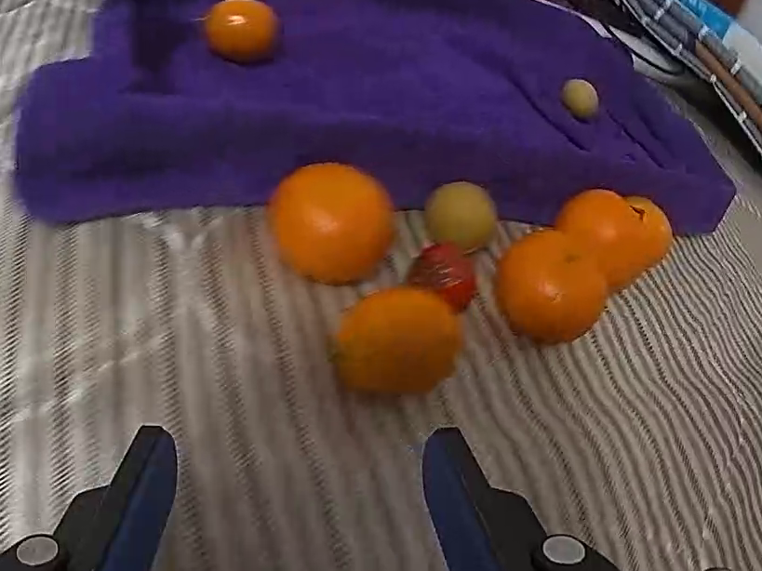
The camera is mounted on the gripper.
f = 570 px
The width across the orange @ (327, 213) works out to 4 centimeters.
Of the purple towel and the orange @ (327, 213), the more distant from the viewpoint is the purple towel.
The actual distance between the small yellow fruit @ (461, 213) and the purple towel @ (414, 74) is close to 13 centimeters.
